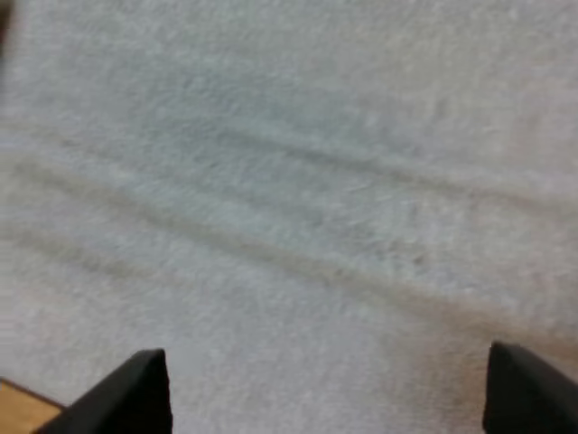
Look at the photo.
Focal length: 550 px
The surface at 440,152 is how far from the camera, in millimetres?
I'd say 278 millimetres.
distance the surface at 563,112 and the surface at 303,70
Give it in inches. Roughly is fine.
5 inches or so.
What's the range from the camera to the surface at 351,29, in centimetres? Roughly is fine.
That's 30 centimetres.
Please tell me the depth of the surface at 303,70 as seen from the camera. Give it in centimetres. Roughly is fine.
About 30 centimetres from the camera.
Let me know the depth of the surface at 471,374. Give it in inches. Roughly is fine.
The camera is 10 inches from the surface at 471,374.
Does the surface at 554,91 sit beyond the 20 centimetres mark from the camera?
yes
